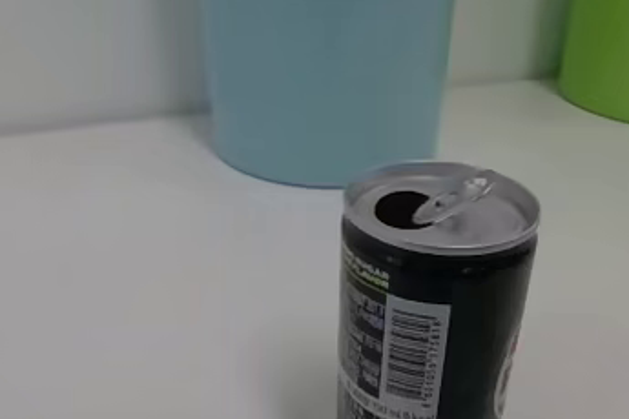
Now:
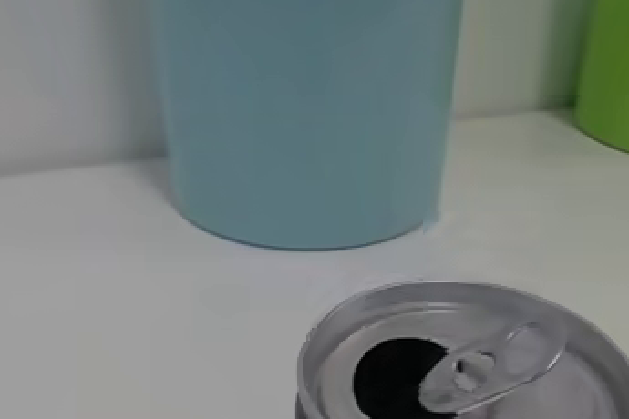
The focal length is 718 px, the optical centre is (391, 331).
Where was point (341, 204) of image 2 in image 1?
[356, 149]
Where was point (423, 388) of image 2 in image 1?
[415, 215]
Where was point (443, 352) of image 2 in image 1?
[427, 198]
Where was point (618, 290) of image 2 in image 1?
[581, 220]
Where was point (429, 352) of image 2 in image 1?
[419, 198]
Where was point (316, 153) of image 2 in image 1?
[336, 106]
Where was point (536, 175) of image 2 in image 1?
[522, 133]
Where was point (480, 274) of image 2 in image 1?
hidden
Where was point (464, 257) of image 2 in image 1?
hidden
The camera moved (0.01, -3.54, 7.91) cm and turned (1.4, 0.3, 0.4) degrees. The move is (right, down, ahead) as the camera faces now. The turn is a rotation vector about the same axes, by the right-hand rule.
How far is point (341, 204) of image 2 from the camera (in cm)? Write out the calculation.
Same point in image 1: (356, 149)
Lens distortion: small
Corrected for the turn = (356, 149) rotated by (-1.4, -0.3, -0.4) degrees = (351, 168)
Shift in y = 168 − 204 = -36 px
Pixels from centre = 168 − 331 = -163 px
Depth = (focal length × move down − pixels from centre × move ahead) ÷ shift = (718 × (-3.54) − (-163) × 7.91) ÷ (-36) = (-2541.72 − (-1289.33)) ÷ (-36) = -1252.39 ÷ (-36) = 34.8 cm
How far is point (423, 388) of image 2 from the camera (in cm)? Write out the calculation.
Same point in image 1: (415, 215)
Lens distortion: small
Corrected for the turn = (415, 215) rotated by (-1.4, -0.3, -0.4) degrees = (410, 233)
Shift in y = 233 − 388 = -155 px
Pixels from centre = 233 − 331 = -98 px
Depth = (focal length × move down − pixels from centre × move ahead) ÷ shift = (718 × (-3.54) − (-98) × 7.91) ÷ (-155) = (-2541.72 − (-775.18)) ÷ (-155) = -1766.54 ÷ (-155) = 11.4 cm
